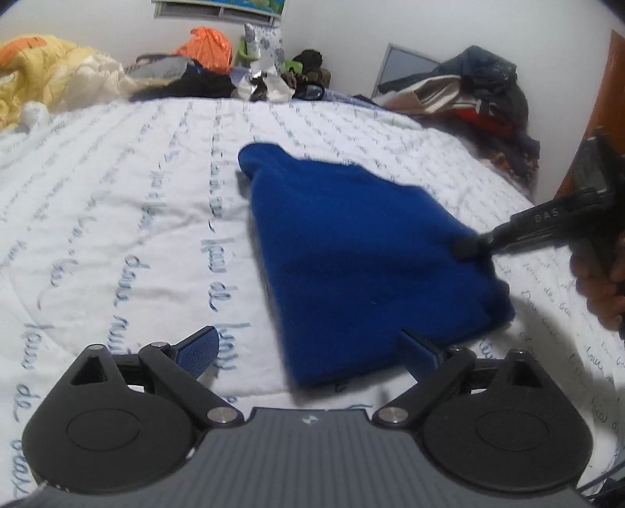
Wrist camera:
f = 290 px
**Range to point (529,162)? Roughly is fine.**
148 centimeters

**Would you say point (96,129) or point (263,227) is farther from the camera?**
point (96,129)

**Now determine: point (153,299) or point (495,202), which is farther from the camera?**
point (495,202)

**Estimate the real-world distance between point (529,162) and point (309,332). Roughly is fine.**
214 centimeters

